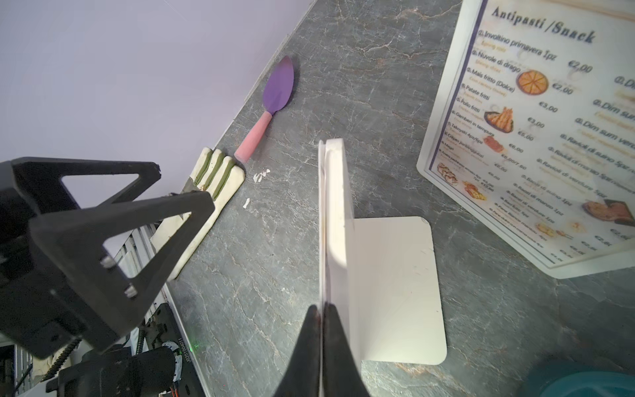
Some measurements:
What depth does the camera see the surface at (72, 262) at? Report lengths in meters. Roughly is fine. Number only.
0.10
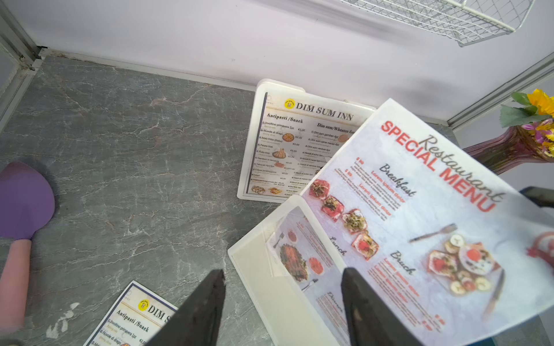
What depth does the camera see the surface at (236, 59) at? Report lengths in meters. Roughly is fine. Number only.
0.45
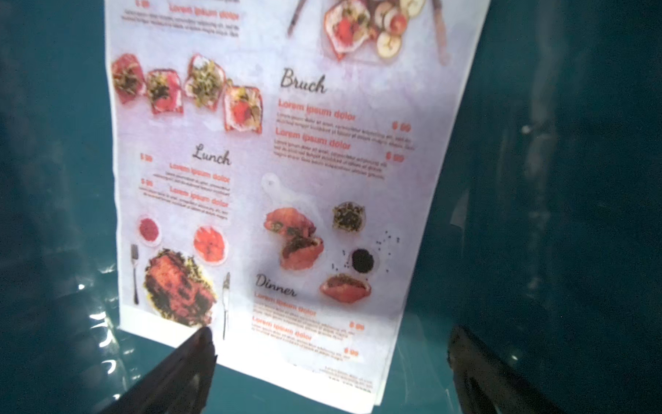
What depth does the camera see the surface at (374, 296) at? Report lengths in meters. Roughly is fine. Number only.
0.10
